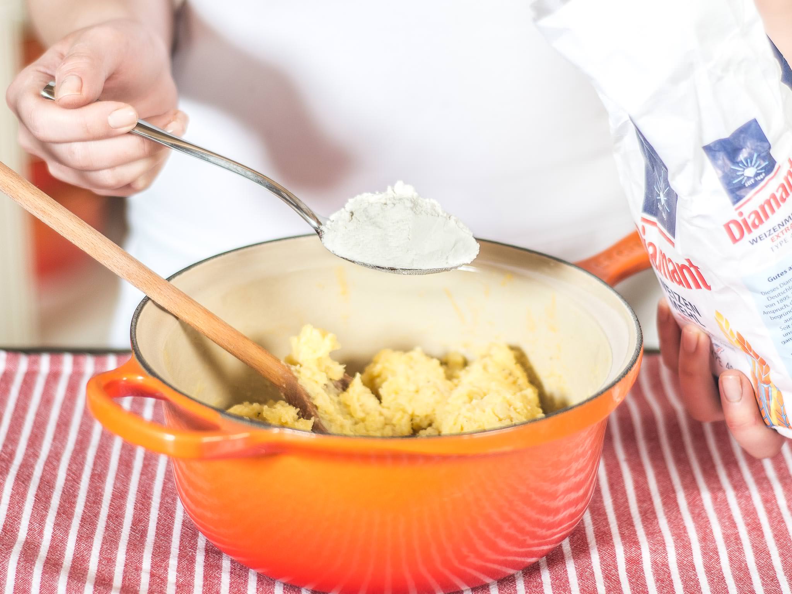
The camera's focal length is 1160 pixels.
The yellow potato dough near (x=405, y=391), length end to end? Measure in mm. A rough figure will do. 146mm.
What's the biggest dimension of the spoon handle near (x=216, y=161)? Measure in mm. A rough figure will do. 138mm.
How far does the spoon handle near (x=216, y=161) lie from the point of view of this shot? Measure in mm. A rough figure will do. 521mm.
